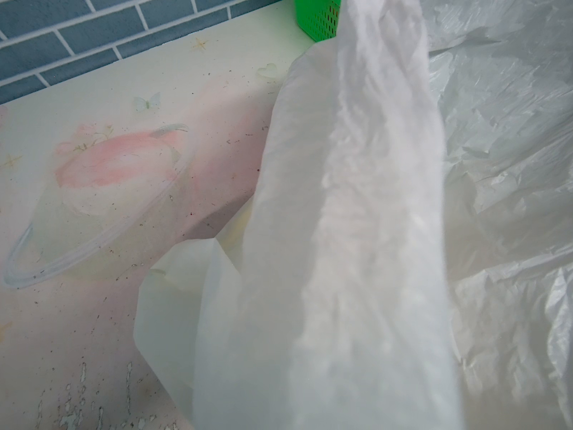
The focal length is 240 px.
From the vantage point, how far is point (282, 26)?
17.95 inches

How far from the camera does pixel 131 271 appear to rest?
271 mm

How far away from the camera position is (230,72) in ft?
1.33

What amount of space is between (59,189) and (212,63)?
285 millimetres

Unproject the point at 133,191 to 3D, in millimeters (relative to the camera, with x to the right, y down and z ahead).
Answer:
(-199, -27, 313)

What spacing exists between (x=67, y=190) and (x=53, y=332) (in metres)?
0.17

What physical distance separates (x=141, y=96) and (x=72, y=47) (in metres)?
0.14

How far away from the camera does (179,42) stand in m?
0.44

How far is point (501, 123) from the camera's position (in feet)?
0.56

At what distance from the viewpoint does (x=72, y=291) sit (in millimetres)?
261

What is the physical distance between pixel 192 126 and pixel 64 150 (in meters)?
0.18

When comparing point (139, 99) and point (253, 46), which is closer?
point (139, 99)

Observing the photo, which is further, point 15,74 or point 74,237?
point 15,74

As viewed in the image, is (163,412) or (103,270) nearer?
(163,412)

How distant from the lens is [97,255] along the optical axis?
27.8cm

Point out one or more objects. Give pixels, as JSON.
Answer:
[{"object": "bag", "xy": [350, 223]}]

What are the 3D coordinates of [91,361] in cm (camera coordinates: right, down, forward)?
(-19.9, 13.9, 23.3)

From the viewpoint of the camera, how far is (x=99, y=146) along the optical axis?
0.34 metres
